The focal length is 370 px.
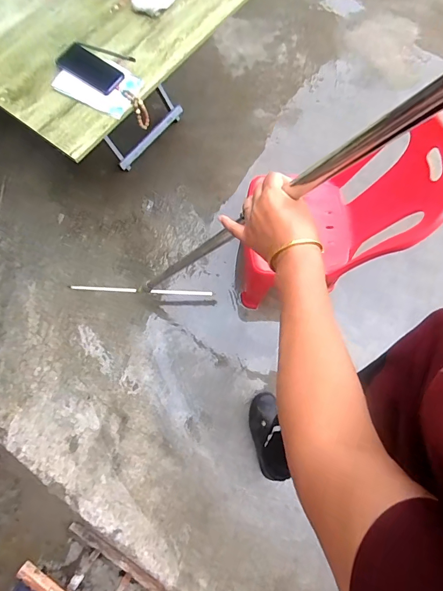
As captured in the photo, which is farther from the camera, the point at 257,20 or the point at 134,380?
the point at 257,20

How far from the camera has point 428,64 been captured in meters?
1.733

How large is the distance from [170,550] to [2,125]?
165.3 centimetres

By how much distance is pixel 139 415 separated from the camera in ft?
4.079

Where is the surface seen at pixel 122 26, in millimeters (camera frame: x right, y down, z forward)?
(-275, -752, 1039)

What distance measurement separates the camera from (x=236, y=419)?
4.132ft

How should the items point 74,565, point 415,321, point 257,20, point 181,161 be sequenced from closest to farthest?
point 74,565 < point 415,321 < point 181,161 < point 257,20

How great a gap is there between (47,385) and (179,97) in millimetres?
1232

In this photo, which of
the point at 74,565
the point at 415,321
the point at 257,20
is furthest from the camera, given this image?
the point at 257,20

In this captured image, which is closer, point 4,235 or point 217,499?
point 217,499

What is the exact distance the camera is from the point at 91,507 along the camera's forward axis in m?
1.152

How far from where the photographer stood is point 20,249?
54.07 inches

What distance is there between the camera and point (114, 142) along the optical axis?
143.3 cm

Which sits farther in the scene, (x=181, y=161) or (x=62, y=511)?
(x=181, y=161)

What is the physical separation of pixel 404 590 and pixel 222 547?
115.9 cm

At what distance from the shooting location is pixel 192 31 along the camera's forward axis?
1.076 meters

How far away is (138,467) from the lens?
3.919 feet

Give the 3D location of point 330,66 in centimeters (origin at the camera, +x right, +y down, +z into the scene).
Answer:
(53.6, -112.4, 177.8)

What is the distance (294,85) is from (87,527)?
1904 mm

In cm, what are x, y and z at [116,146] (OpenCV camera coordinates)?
(-40.2, -57.6, 144.5)

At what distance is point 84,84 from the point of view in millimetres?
955

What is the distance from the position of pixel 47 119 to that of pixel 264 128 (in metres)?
0.974

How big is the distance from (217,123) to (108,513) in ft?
4.997
